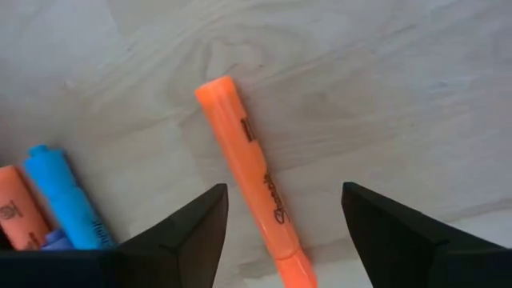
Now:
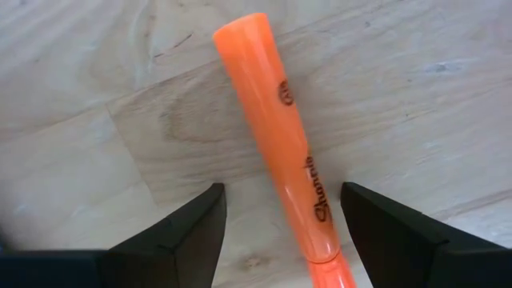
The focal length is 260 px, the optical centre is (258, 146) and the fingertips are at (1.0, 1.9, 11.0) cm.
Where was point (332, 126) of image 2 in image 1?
[345, 134]
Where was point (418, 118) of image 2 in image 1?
[422, 127]
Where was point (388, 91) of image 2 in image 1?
[393, 105]
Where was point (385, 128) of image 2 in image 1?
[391, 136]
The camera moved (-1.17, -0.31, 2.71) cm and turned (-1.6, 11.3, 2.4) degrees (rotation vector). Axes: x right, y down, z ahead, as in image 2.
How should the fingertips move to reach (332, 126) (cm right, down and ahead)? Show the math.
Match in image 1: (345, 134)
Lens distortion: small
Corrected for the turn = (345, 134) rotated by (1.6, -11.3, -2.4) degrees = (290, 125)
Disparity in x = 290 - 332 = -42 px
Pixels from centre = 290 - 258 = 32 px
Depth = (focal length * move right - pixels from centre * move ahead) / disparity = (260 * (-1.17) - 32 * 2.71) / (-42) = (-304.2 - 86.72) / (-42) = -390.92 / (-42) = 9.3 cm
Right of the camera = (x - centre x) * depth / focal length = (332 - 258) * 9.3 / 260 = 2.6 cm
Down from the camera = (y - centre y) * depth / focal length = (126 - 146) * 9.3 / 260 = -0.7 cm
From the fingertips = (right, down, depth) - fingertips = (2.6, -0.7, 9.3) - (1.0, 1.9, 11.0) = (1.6, -2.6, -1.7) cm
Between the fingers? no
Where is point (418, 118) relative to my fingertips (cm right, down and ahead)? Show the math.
Match in image 1: (422, 127)
Lens distortion: small
Corrected for the turn = (422, 127) rotated by (1.6, -11.3, -2.4) degrees = (357, 117)
Disparity in x = 357 - 418 = -61 px
Pixels from centre = 357 - 258 = 99 px
Depth = (focal length * move right - pixels from centre * move ahead) / disparity = (260 * (-1.17) - 99 * 2.71) / (-61) = (-304.2 - 268.29) / (-61) = -572.49 / (-61) = 9.4 cm
Right of the camera = (x - centre x) * depth / focal length = (418 - 258) * 9.4 / 260 = 5.8 cm
Down from the camera = (y - centre y) * depth / focal length = (118 - 146) * 9.4 / 260 = -1.0 cm
From the fingertips = (right, down, depth) - fingertips = (5.8, -1.0, 9.4) - (1.0, 1.9, 11.0) = (4.8, -2.9, -1.6) cm
Between the fingers? no
